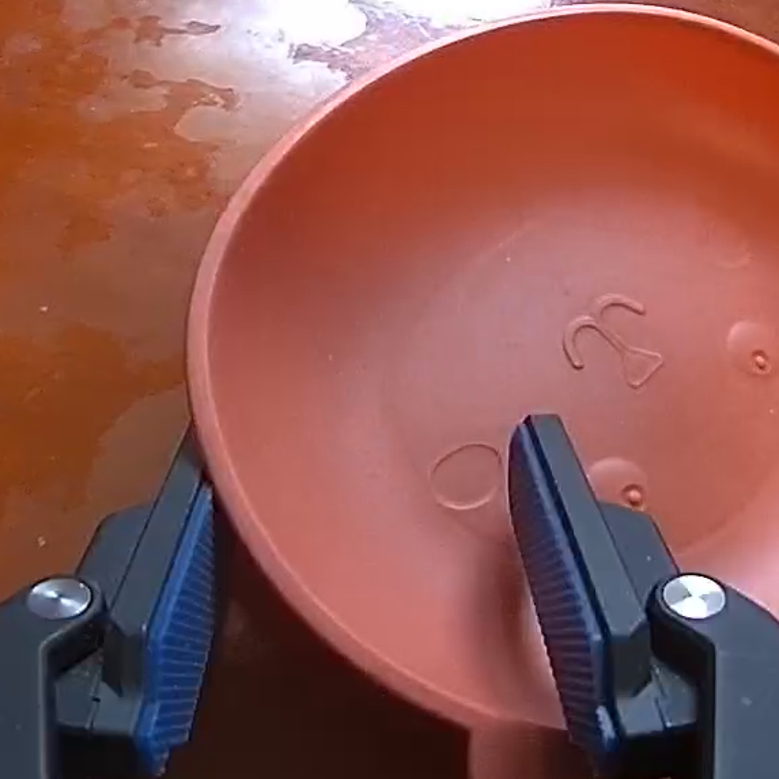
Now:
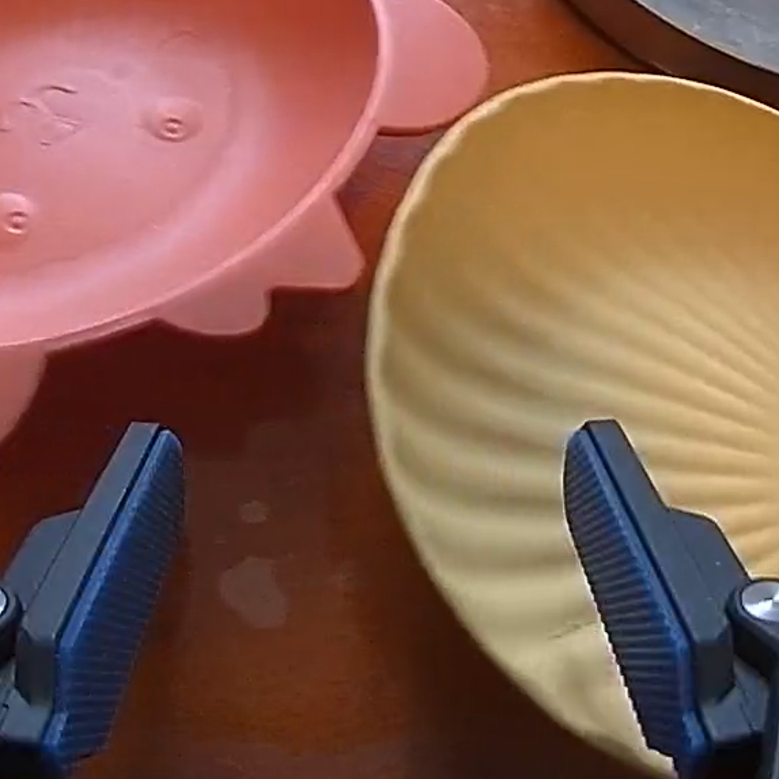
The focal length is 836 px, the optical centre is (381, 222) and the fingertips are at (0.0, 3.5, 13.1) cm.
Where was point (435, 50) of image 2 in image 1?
out of view
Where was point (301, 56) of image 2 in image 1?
out of view
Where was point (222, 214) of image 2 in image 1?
out of view
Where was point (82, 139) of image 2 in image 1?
[667, 377]
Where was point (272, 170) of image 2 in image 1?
out of view
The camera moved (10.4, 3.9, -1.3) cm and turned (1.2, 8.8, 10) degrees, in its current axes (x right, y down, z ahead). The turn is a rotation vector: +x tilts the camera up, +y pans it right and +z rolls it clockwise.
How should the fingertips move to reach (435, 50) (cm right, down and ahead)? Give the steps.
Same point in image 1: out of view, so can't triangulate
Estimated depth ≈ 17.7 cm
Right of the camera = (x − centre x) × depth ÷ focal length = (435 − 381) × 17.7 ÷ 836 = 1.1 cm
Down from the camera = (y − centre y) × depth ÷ focal length = (50 − 222) × 17.7 ÷ 836 = -3.6 cm
From the fingertips = (right, down, depth) − fingertips = (1.1, -3.6, 17.7) − (0.0, 3.5, 13.1) = (1.1, -7.1, 4.6) cm
Between the fingers? no
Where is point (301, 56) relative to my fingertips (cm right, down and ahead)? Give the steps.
Same point in image 1: out of view, so can't triangulate
Estimated depth ≈ 18.5 cm
Right of the camera = (x − centre x) × depth ÷ focal length = (301 − 381) × 18.5 ÷ 836 = -1.8 cm
Down from the camera = (y − centre y) × depth ÷ focal length = (56 − 222) × 18.5 ÷ 836 = -3.7 cm
From the fingertips = (right, down, depth) − fingertips = (-1.8, -3.7, 18.5) − (0.0, 3.5, 13.1) = (-1.8, -7.2, 5.4) cm
Between the fingers? no
